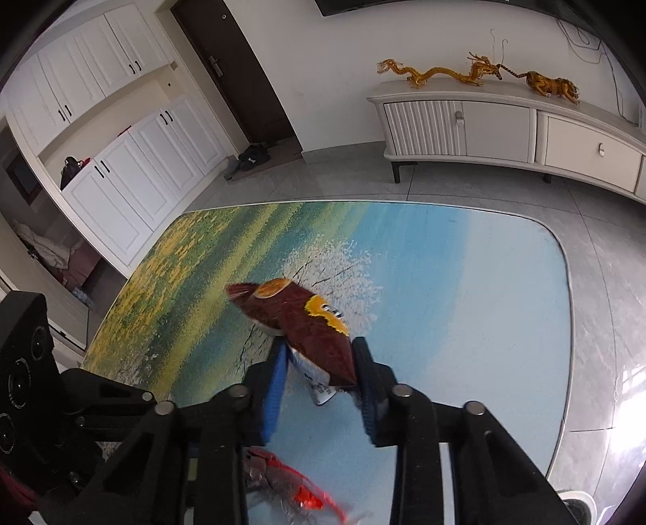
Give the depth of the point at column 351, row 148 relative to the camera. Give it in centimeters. 122.9cm
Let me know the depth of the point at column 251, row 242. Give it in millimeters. 254mm
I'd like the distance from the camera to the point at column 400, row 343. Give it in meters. 0.135m
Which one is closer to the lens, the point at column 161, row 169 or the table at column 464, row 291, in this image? the table at column 464, row 291
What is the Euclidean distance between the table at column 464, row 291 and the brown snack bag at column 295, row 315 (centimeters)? 10.4cm
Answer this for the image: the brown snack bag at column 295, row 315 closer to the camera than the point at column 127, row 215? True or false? true
